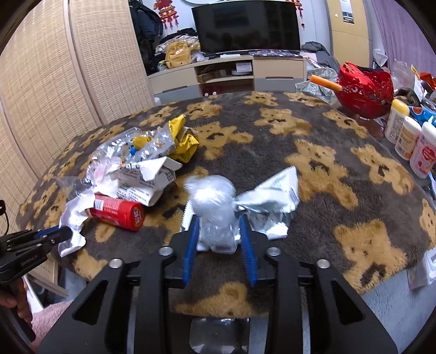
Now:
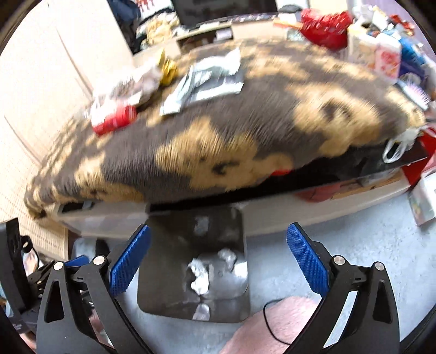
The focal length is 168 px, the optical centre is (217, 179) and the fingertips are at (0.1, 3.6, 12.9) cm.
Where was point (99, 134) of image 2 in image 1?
[98, 218]
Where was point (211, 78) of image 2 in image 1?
[262, 213]
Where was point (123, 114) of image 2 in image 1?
[128, 217]
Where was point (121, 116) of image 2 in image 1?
[124, 218]
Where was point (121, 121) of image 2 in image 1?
[125, 224]
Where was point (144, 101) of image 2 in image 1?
[155, 200]
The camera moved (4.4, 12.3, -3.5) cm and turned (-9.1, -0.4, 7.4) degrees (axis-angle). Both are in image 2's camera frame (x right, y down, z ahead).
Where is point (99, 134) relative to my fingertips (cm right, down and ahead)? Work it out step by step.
In image 1: (98, 218)
Lens distortion: too large to triangulate
Estimated depth ≈ 22.9 cm
Right of the camera ≈ -20.3 cm
Down from the camera ≈ -7.7 cm
From the fingertips = (right, down, depth) - fingertips = (-20.3, -7.7, 22.9) - (0.1, 3.6, 12.9) = (-20.4, -11.3, 10.0) cm
If I closed now, would that point be between the fingertips? no
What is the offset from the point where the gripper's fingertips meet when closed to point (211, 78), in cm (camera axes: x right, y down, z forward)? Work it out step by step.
In image 1: (262, 213)
Lens distortion: too large to triangulate
Estimated depth ≈ 17.5 cm
Right of the camera ≈ -0.8 cm
Down from the camera ≈ -12.0 cm
From the fingertips = (right, down, depth) - fingertips = (-0.8, -12.0, 17.5) - (0.1, 3.6, 12.9) = (-0.9, -15.6, 4.6) cm
If I closed now, would that point be between the fingertips? no
